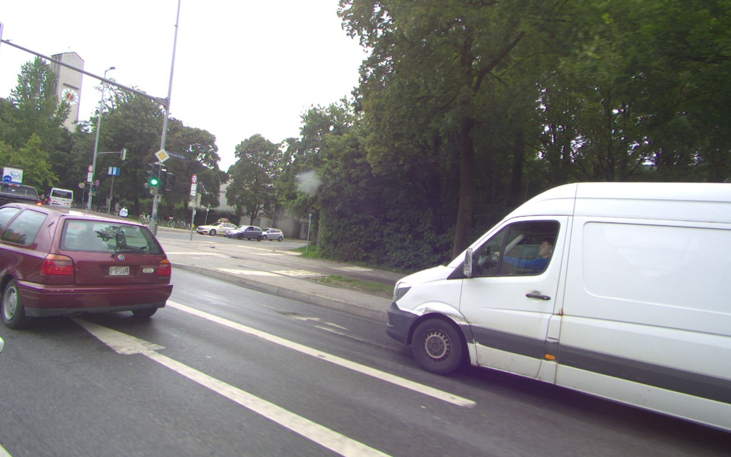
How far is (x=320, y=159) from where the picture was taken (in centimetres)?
2909

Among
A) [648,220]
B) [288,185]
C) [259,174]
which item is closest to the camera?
[648,220]

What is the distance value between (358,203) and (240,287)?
40.6 ft

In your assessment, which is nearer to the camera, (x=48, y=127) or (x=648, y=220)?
(x=648, y=220)

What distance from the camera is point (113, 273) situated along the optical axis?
4342 millimetres

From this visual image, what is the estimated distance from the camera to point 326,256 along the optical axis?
19830 mm

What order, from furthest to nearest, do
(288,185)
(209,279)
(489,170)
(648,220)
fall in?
(288,185)
(489,170)
(209,279)
(648,220)

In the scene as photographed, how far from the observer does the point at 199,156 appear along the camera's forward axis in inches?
2063

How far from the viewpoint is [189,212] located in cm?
5529

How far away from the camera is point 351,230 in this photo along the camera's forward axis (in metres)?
19.1

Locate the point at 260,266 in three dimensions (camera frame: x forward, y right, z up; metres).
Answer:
(14.39, -3.93, -1.38)

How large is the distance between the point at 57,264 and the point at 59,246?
205 mm

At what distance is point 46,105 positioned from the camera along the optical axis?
58.4 metres

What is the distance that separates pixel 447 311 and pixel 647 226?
2.35 metres

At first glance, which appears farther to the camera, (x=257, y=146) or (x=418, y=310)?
(x=257, y=146)

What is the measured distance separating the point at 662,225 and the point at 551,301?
1313mm

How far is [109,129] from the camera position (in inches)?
1857

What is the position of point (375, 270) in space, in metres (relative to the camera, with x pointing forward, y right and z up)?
(17.95, 0.47, -1.87)

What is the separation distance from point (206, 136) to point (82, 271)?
4874 cm

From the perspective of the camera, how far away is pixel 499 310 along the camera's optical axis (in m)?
4.60

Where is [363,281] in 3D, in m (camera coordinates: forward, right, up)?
(13.62, -0.08, -1.81)

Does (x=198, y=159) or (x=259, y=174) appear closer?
(x=198, y=159)

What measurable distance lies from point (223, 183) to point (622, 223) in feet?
173
